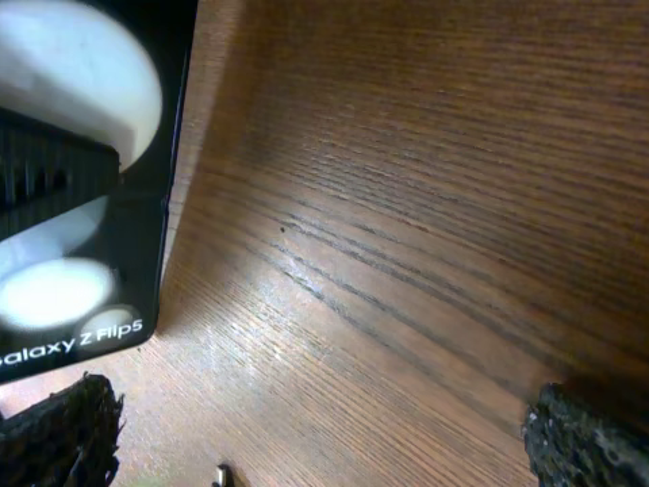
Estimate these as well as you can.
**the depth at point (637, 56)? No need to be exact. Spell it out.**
seventy-eight millimetres

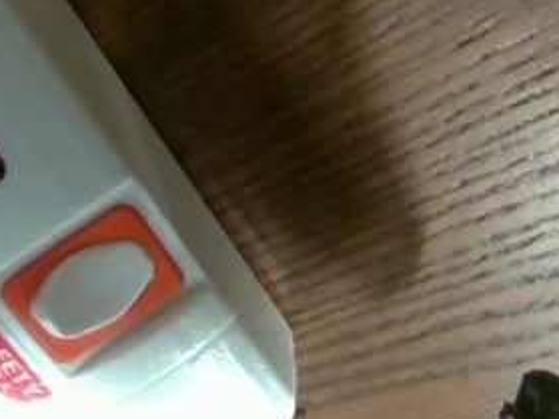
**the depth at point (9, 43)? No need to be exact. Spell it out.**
seventy-three millimetres

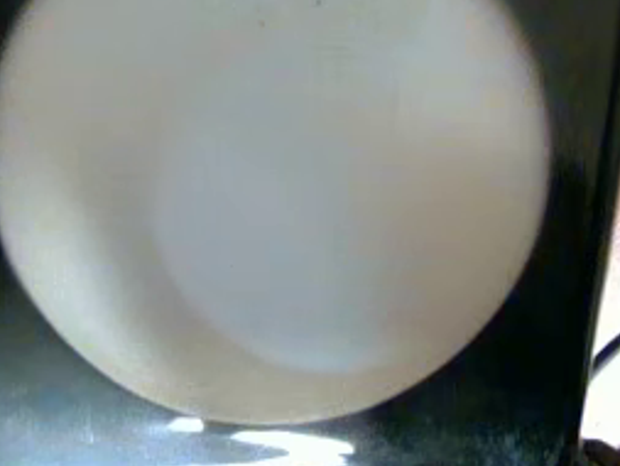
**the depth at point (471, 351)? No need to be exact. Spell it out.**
ninety-one millimetres

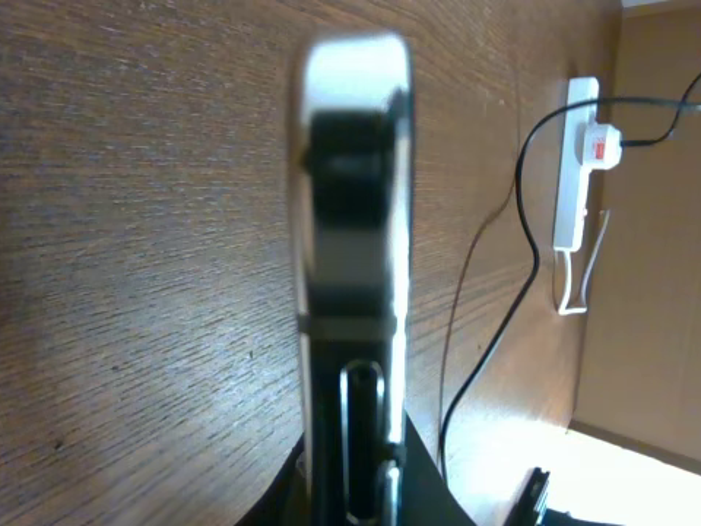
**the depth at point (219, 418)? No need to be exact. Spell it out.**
one hundred seventy-one millimetres

